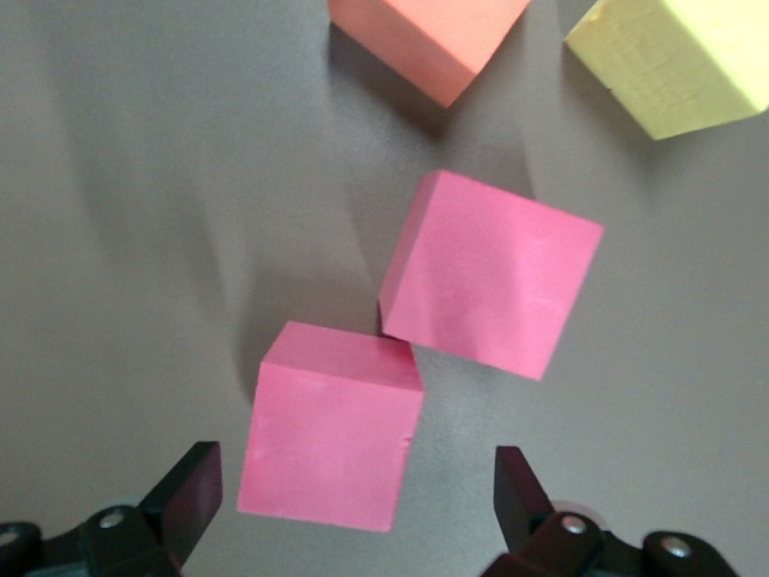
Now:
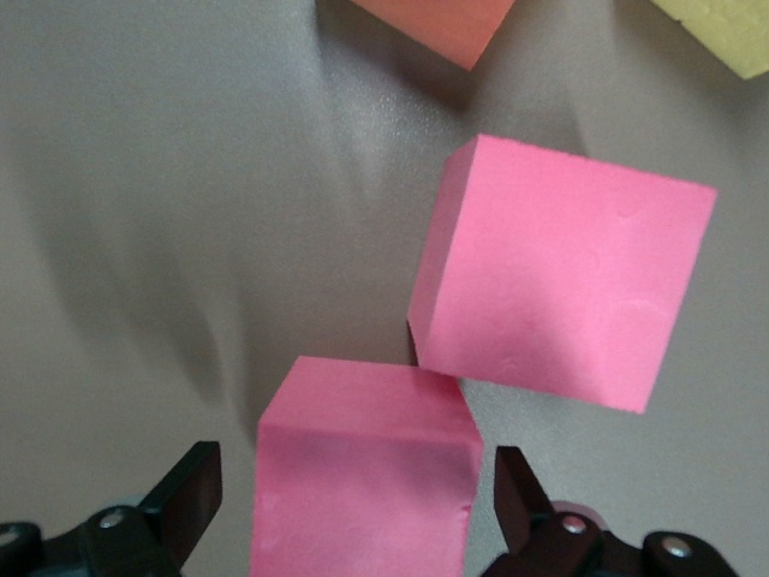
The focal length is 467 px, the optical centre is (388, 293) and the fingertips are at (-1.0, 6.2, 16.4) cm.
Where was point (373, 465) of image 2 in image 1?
[342, 403]
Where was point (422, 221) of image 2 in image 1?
[397, 223]
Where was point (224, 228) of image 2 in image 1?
[238, 211]
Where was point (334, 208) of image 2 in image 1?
[329, 205]
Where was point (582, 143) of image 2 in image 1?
[528, 174]
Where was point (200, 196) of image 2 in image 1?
[220, 183]
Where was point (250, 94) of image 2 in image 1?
[269, 106]
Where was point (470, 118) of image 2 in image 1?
[443, 145]
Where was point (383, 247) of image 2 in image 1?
[365, 240]
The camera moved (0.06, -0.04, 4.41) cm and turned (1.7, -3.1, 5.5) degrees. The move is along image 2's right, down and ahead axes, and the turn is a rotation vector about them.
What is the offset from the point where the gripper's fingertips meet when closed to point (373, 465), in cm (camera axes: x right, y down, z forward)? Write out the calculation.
In image 1: (342, 403)
Lens distortion: small
Without the rotation = (342, 403) rotated by (-1.7, 3.1, -5.5) degrees = (379, 420)
Disparity in y = 420 - 465 = -45 px
Pixels from centre = 420 - 293 = 127 px
Depth = (focal length · move down - pixels from centre · move ahead) / disparity = (467 · (-0.04) - 127 · 4.41) / (-45) = (-18.68 - 560.07) / (-45) = -578.75 / (-45) = 12.9 cm
Right of the camera = (x - centre x) · depth / focal length = (373 - 388) · 12.9 / 467 = -0.4 cm
Down from the camera = (y - centre y) · depth / focal length = (465 - 293) · 12.9 / 467 = 4.8 cm
Offset = (right, down, depth) - fingertips = (-0.4, 4.8, 12.9) - (-1.0, 6.2, 16.4) = (0.6, -1.4, -3.5) cm
Between the fingers? maybe
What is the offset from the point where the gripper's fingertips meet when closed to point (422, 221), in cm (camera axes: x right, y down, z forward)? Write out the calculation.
In image 1: (397, 223)
Lens distortion: small
Without the rotation = (397, 223) rotated by (-1.7, 3.1, -5.5) degrees = (416, 235)
Disparity in y = 235 - 221 = 14 px
Pixels from centre = 235 - 293 = -58 px
Depth = (focal length · move down - pixels from centre · move ahead) / disparity = (467 · (-0.04) - (-58) · 4.41) / 14 = (-18.68 - (-255.78)) / 14 = 237.1 / 14 = 16.9 cm
Right of the camera = (x - centre x) · depth / focal length = (422 - 388) · 16.9 / 467 = 1.2 cm
Down from the camera = (y - centre y) · depth / focal length = (221 - 293) · 16.9 / 467 = -2.6 cm
Offset = (right, down, depth) - fingertips = (1.2, -2.6, 16.9) - (-1.0, 6.2, 16.4) = (2.2, -8.8, 0.5) cm
Between the fingers? no
